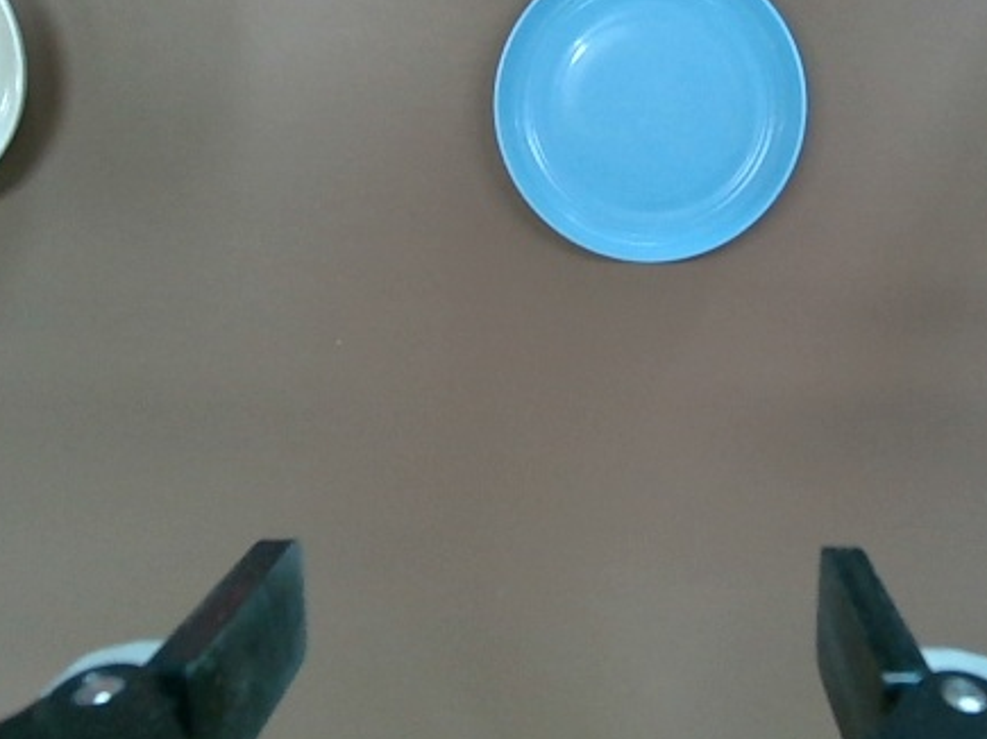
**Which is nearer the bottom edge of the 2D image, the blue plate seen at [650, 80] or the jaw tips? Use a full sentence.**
The jaw tips are nearer the bottom of the 2D image than the blue plate seen at [650, 80].

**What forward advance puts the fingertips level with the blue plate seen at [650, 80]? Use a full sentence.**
The fingertips would draw level with the blue plate seen at [650, 80] after a forward move of 16.8 inches.

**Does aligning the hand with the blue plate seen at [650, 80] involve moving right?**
yes

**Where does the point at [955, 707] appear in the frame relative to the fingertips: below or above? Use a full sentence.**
The point at [955, 707] appears below the fingertips in the frame.

